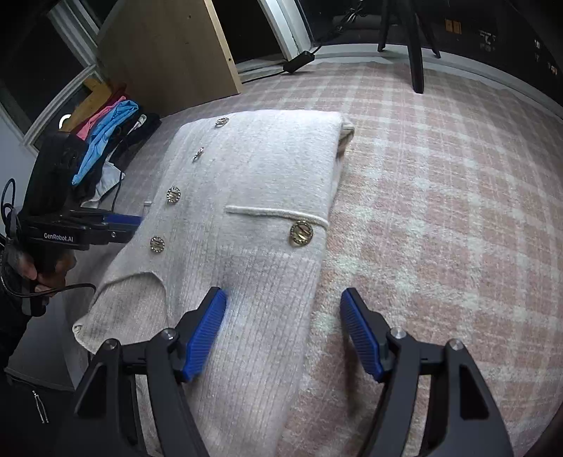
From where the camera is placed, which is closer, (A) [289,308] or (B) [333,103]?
(A) [289,308]

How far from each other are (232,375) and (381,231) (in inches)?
4.94

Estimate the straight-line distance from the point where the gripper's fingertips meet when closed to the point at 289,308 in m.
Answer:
0.025

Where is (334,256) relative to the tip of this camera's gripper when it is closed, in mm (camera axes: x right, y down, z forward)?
(33, -21, 9)

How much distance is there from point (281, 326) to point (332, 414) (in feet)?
0.215

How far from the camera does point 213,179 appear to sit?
0.485 feet

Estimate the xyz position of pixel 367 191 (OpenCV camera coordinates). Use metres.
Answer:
(0.064, -0.031, 0.153)

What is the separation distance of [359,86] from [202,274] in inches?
11.15

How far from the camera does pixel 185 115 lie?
0.393m

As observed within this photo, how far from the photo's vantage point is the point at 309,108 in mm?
231

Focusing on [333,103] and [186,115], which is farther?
[186,115]

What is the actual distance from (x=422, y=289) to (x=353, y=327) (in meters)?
0.053

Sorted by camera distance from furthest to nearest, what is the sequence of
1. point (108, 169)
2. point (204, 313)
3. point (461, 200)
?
point (108, 169)
point (461, 200)
point (204, 313)

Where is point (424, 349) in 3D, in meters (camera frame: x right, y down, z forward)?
(0.057, 0.047, 0.064)

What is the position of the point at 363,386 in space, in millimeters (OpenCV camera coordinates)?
(46, 86, 93)

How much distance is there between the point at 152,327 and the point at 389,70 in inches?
16.62

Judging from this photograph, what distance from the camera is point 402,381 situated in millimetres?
48

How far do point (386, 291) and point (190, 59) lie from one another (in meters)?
0.478

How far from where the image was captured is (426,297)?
0.104 metres

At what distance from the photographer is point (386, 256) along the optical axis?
0.126 m

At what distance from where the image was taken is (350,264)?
0.133m

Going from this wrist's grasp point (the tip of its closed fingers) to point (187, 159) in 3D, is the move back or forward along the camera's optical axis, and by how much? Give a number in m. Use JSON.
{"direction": "forward", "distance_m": 0.043}

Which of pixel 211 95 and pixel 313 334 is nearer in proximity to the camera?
pixel 313 334

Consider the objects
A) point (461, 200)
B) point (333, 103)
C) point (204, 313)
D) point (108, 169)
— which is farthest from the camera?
point (108, 169)

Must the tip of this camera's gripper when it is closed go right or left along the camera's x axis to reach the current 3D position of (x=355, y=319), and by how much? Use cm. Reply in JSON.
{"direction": "right", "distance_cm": 3.4}

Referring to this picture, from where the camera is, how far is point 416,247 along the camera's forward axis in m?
0.120

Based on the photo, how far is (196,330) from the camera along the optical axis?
7.9cm
